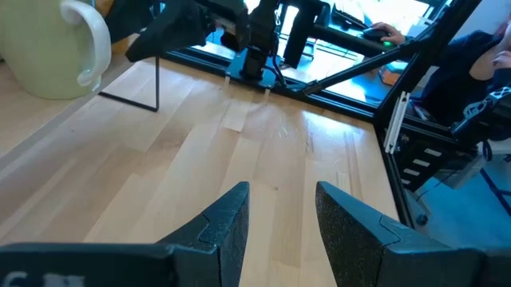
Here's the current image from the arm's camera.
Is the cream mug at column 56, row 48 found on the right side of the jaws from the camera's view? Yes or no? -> No.
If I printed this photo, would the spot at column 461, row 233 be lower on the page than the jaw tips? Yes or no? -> Yes.
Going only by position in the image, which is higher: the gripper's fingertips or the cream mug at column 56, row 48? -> The cream mug at column 56, row 48 is higher in the image.
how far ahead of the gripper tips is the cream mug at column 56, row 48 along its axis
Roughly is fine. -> 16 centimetres along the approach axis.
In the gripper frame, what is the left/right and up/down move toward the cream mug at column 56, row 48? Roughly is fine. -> It's 20 centimetres left and 6 centimetres up.
